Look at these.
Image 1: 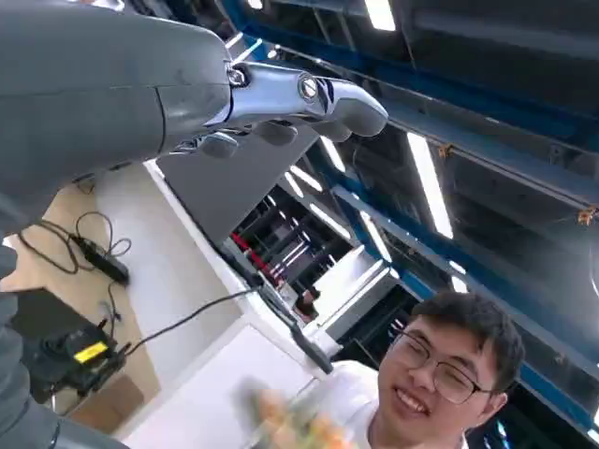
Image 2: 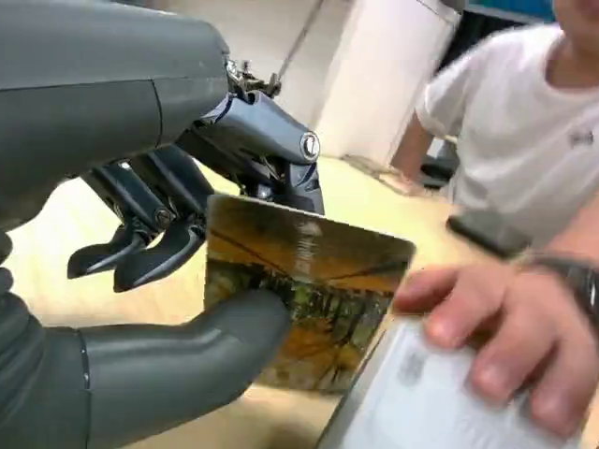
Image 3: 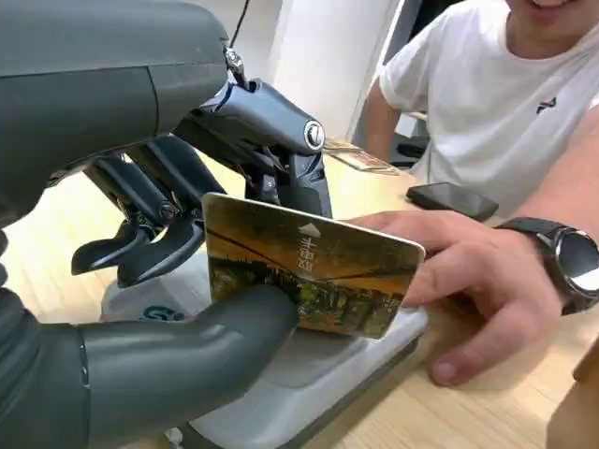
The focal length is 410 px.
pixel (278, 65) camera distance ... 49.5 centimetres
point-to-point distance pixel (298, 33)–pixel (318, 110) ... 11.5 centimetres
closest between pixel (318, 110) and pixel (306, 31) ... pixel (306, 31)
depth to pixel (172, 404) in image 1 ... 46.3 centimetres
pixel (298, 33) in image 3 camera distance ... 49.2 centimetres
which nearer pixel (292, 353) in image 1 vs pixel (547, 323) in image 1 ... pixel (292, 353) in image 1
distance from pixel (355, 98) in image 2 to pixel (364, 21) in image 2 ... 9.9 centimetres
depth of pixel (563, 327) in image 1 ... 392.4 centimetres
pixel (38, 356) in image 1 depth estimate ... 40.0 centimetres
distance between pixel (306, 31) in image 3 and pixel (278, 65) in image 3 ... 5.4 centimetres
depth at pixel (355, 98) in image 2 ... 57.9 centimetres
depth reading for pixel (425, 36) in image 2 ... 60.3 centimetres
